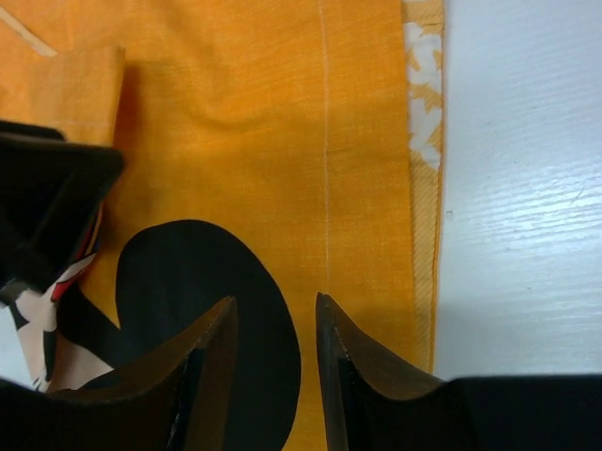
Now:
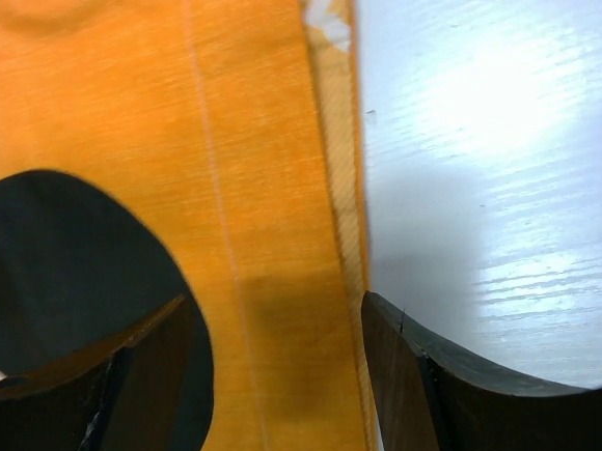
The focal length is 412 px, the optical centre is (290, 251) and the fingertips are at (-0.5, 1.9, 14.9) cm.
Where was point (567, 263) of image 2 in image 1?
[593, 339]
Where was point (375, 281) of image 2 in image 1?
[439, 336]
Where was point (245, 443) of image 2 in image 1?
out of view
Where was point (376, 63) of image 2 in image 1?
[456, 179]
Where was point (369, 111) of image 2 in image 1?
[448, 210]
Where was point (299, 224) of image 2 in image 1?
[386, 284]
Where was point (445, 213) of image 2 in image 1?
[499, 290]
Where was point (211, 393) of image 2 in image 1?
[294, 410]
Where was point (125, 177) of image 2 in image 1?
[259, 233]
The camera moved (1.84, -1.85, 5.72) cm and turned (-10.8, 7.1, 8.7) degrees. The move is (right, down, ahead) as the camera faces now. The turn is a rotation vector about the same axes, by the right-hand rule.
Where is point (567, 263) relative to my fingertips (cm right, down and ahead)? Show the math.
Same point in image 1: (593, 339)
Lens distortion: small
Without the rotation = (593, 339) rotated by (10.8, -7.1, -8.7) degrees = (521, 218)
Shift in x = 521 − 567 = -46 px
Pixels from centre = 521 − 290 = 231 px
Depth = (focal length × move right − pixels from centre × move ahead) ÷ shift = (412 × 1.84 − 231 × 5.72) ÷ (-46) = (758.08 − 1321.32) ÷ (-46) = -563.24 ÷ (-46) = 12.2 cm
Right of the camera = (x − centre x) × depth ÷ focal length = (567 − 290) × 12.2 ÷ 412 = 8.2 cm
Down from the camera = (y − centre y) × depth ÷ focal length = (263 − 251) × 12.2 ÷ 412 = 0.4 cm
Offset = (right, down, depth) − fingertips = (8.2, 0.4, 12.2) − (-0.5, 1.9, 14.9) = (8.7, -1.5, -2.7) cm
Would closing now pinch that exact spot? no
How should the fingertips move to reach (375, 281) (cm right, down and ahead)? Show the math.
Same point in image 1: (439, 336)
Lens distortion: small
Without the rotation = (439, 336) rotated by (10.8, -7.1, -8.7) degrees = (386, 237)
Shift in y = 237 − 281 = -44 px
Pixels from centre = 237 − 251 = -14 px
Depth = (focal length × move down − pixels from centre × move ahead) ÷ shift = (412 × (-1.85) − (-14) × 5.72) ÷ (-44) = (-762.2 − (-80.08)) ÷ (-44) = -682.12 ÷ (-44) = 15.5 cm
Right of the camera = (x − centre x) × depth ÷ focal length = (375 − 290) × 15.5 ÷ 412 = 3.2 cm
Down from the camera = (y − centre y) × depth ÷ focal length = (281 − 251) × 15.5 ÷ 412 = 1.1 cm
Offset = (right, down, depth) − fingertips = (3.2, 1.1, 15.5) − (-0.5, 1.9, 14.9) = (3.7, -0.8, 0.6) cm
Would closing now pinch that exact spot? maybe
